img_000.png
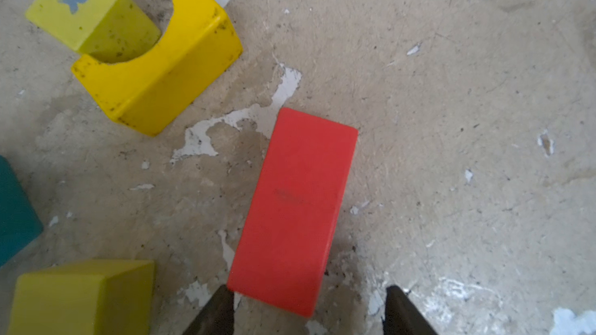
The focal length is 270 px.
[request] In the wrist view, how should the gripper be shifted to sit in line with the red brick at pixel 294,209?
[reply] left 0.1in and up 1.2in
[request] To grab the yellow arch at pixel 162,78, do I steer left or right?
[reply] left
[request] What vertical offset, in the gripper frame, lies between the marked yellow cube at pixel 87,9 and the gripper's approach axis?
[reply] up 3.4in
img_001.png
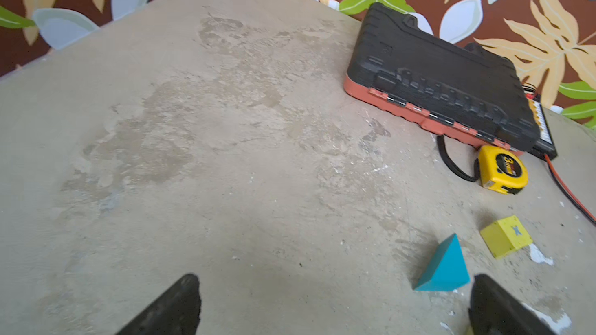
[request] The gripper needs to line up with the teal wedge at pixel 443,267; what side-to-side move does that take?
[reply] right 3.7in
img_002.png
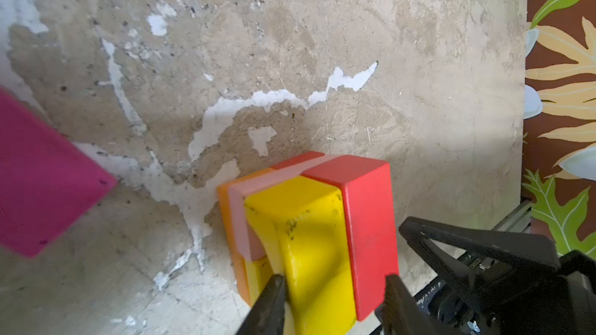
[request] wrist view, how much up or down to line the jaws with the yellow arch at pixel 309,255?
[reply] up 0.4in
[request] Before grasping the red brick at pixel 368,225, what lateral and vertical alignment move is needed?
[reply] right 0.6in and up 0.2in
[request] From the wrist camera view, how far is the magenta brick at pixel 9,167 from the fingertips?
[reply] roughly 4.0in
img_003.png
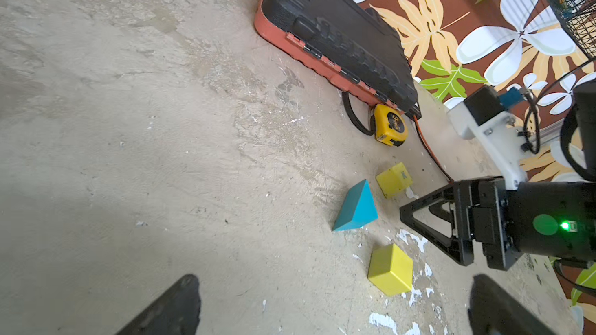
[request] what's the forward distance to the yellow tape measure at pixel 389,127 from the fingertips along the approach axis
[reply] roughly 11.7in
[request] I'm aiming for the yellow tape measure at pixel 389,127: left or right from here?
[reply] right
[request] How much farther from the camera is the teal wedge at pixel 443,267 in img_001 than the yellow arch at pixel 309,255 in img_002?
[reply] 5.4in
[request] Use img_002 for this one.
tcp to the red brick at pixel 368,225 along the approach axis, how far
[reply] roughly 1.0in
